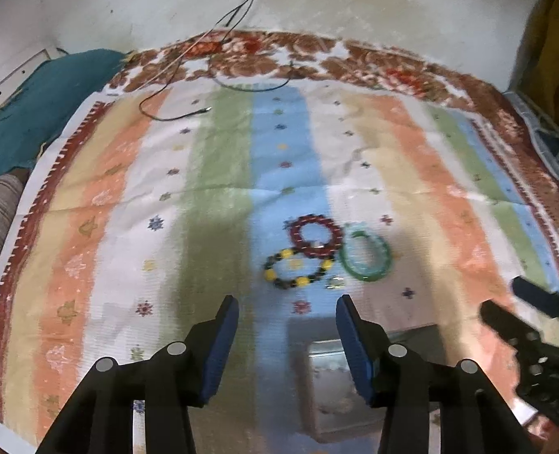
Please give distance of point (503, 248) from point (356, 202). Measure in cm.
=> Somewhere around 32.6cm.
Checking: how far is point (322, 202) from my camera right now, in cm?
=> I'd say 36.7cm.
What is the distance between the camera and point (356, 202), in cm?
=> Point (356, 202) sits about 37.1cm away.
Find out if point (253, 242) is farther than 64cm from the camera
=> No
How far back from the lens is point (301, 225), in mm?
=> Depth: 344mm.
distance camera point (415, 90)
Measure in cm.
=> Around 66.7cm.
